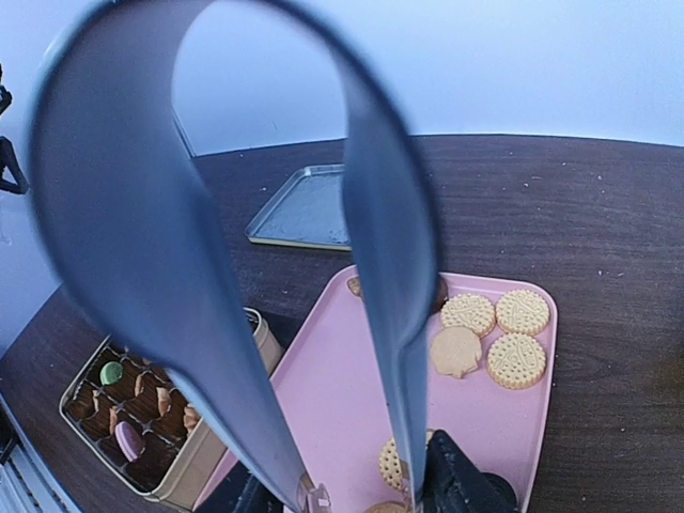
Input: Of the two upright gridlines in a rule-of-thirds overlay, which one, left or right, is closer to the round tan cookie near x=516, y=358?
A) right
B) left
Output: A) right
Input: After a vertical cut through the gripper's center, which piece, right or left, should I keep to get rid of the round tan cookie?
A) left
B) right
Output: A) left
